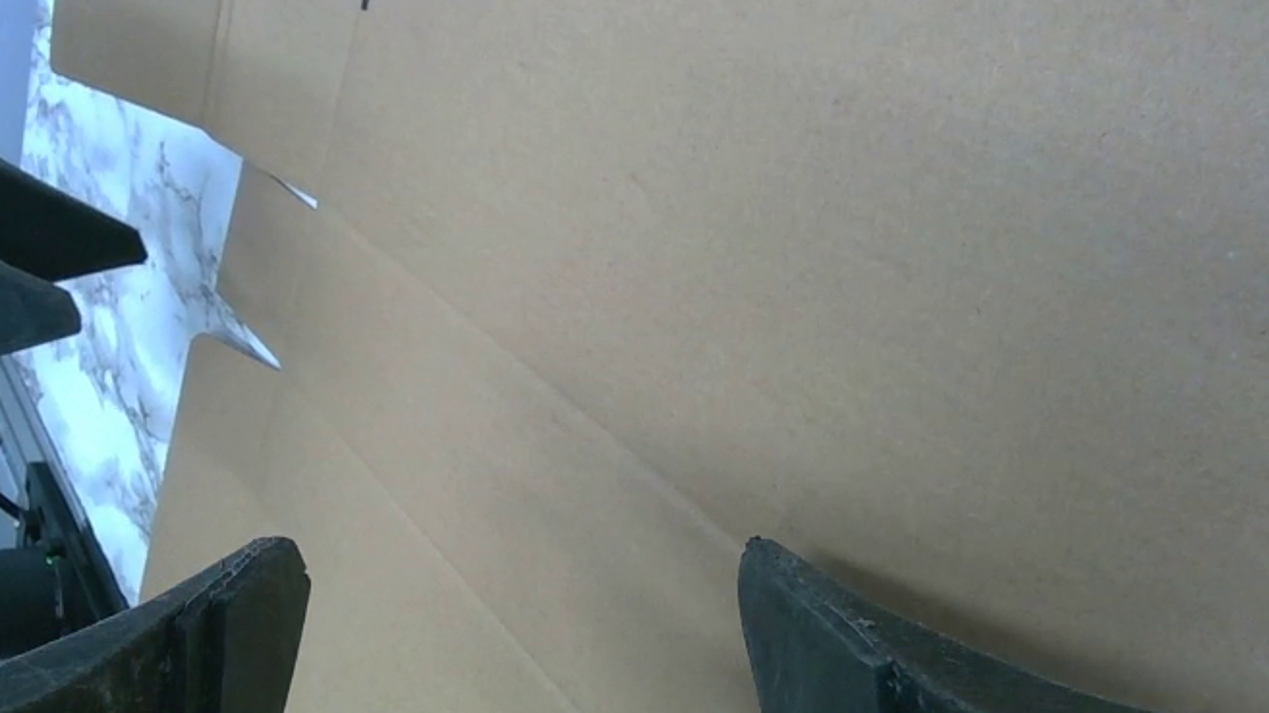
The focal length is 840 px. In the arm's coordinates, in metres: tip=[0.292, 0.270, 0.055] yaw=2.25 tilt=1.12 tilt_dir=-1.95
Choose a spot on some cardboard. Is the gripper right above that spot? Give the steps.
Cardboard: at (885, 271)
Going straight down, the gripper lands at: (665, 540)
Offset right in the image ~ 0.050 m
Offset up in the image ~ 0.049 m
Image right, in the arm's axes = (cos(yaw), sin(yaw)) = (cos(2.25), sin(2.25)) = (-0.628, 0.778)
Image up, in the arm's axes = (-sin(yaw), cos(yaw)) = (-0.778, -0.628)
Move = offset right * image right + offset up * image up = 0.050 * (-0.628, 0.778) + 0.049 * (-0.778, -0.628) = (-0.070, 0.008) m
Target = tip + move = (0.292, 0.270) + (-0.070, 0.008) = (0.222, 0.278) m
Length of the move = sqrt((-0.070)**2 + 0.008**2) = 0.070 m
Lined up (within 0.02 m)? 0.070 >= 0.02, so no
